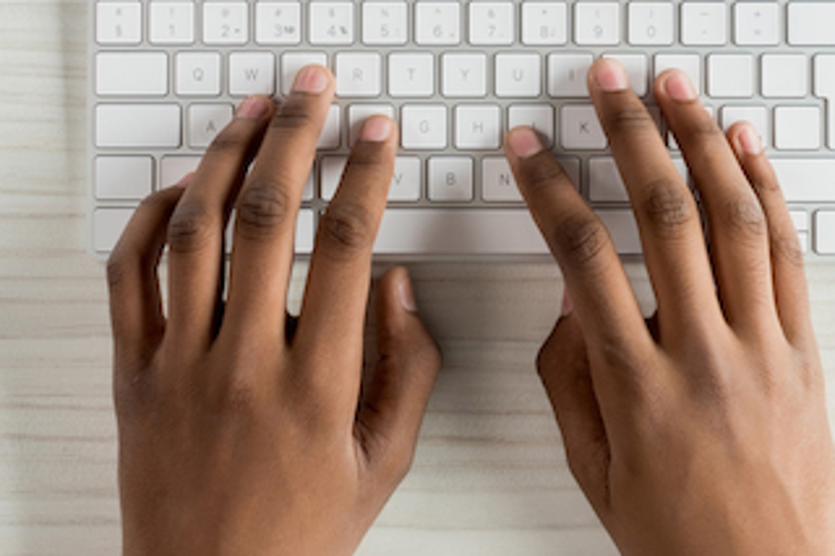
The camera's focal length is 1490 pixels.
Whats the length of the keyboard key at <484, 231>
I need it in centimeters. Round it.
9 centimeters
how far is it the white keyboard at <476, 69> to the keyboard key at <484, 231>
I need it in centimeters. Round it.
6 centimeters
